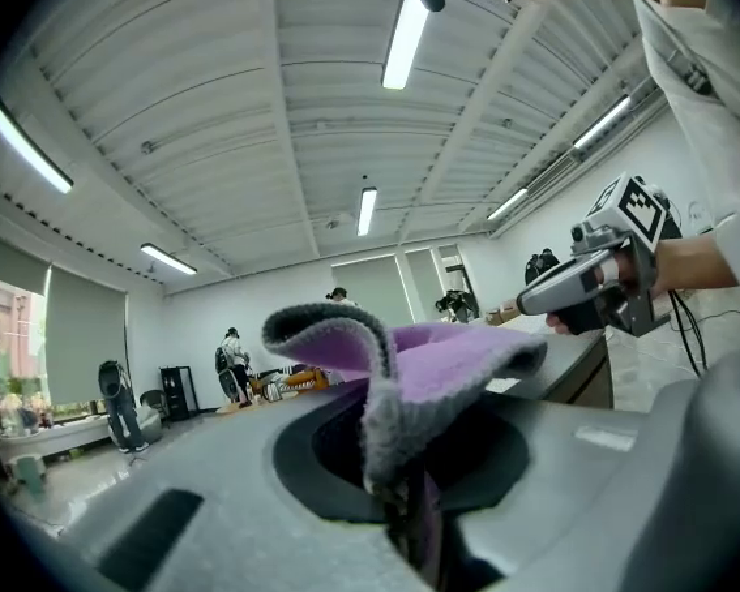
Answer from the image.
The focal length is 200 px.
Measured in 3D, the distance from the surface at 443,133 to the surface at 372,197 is 1.20 m.
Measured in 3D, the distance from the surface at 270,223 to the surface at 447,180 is 2.92 m.
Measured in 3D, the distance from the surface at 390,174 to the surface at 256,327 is 3.75 m.
